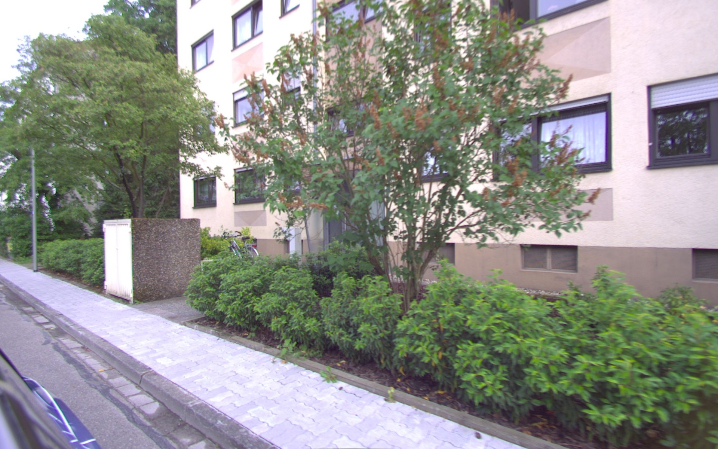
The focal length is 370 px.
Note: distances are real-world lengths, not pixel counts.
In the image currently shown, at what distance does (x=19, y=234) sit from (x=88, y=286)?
11375 mm

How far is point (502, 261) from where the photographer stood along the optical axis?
7.15 metres

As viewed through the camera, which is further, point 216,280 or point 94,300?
point 216,280

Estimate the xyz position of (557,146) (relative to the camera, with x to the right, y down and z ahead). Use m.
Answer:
(1.78, -0.65, 3.26)

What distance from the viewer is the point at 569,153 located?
361 cm

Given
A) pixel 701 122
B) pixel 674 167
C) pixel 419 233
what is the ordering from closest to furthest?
pixel 419 233, pixel 674 167, pixel 701 122

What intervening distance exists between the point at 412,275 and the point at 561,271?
3.07m

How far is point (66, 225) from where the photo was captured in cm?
1621

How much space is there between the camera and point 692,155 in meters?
5.45

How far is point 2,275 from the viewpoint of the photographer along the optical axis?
12499 millimetres

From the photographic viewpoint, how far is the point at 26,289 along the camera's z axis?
9262mm

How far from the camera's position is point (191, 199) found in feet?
51.7

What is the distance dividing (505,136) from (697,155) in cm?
451

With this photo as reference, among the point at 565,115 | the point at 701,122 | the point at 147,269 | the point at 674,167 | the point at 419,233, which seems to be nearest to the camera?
the point at 565,115

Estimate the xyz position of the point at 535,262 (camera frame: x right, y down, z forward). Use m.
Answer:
(3.34, 0.69, 6.85)

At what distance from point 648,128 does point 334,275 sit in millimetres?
5457

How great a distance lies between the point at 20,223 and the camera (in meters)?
16.5

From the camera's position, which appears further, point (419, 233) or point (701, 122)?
point (701, 122)

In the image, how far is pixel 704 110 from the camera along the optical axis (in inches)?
338

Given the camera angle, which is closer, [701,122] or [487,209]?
[487,209]

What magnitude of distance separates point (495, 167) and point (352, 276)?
13.9ft

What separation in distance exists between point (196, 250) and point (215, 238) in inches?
135

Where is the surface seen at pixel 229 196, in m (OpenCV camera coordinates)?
(-4.59, -0.96, 13.76)
